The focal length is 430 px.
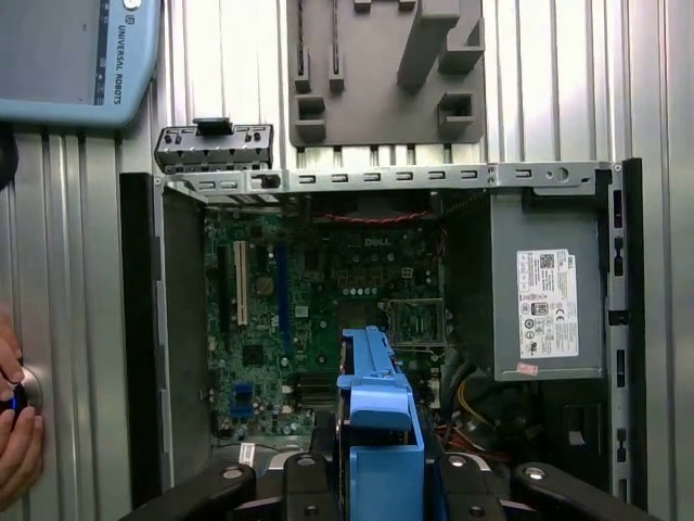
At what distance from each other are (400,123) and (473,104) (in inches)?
3.04

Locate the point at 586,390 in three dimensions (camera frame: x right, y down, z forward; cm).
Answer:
(17.6, 9.1, 31.2)

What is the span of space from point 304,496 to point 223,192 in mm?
234

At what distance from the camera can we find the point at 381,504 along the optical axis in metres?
0.12

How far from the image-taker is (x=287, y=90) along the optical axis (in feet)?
1.52

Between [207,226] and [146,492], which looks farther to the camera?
[207,226]

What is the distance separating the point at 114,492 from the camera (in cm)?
47.2

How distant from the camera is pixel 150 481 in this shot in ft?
0.97

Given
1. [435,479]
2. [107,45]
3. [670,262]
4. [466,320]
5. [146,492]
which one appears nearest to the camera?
[435,479]

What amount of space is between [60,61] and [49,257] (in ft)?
0.67

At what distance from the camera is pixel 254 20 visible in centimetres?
45.9

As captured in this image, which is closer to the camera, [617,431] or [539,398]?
[617,431]

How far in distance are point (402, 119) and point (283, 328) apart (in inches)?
10.03

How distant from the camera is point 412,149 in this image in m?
0.47

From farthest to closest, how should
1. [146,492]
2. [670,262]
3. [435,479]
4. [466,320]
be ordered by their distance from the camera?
[670,262] > [466,320] > [146,492] > [435,479]

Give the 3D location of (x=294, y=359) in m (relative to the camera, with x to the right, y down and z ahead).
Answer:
(-0.055, 0.098, 0.451)

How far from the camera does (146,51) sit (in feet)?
1.40

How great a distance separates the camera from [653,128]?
0.46m

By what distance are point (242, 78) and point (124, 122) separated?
0.426 ft

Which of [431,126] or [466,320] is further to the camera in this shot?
[431,126]

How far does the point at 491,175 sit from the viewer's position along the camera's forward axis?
29.2cm

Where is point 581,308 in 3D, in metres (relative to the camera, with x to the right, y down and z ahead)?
(0.170, 0.031, 0.308)

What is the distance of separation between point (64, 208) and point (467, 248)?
0.43 m
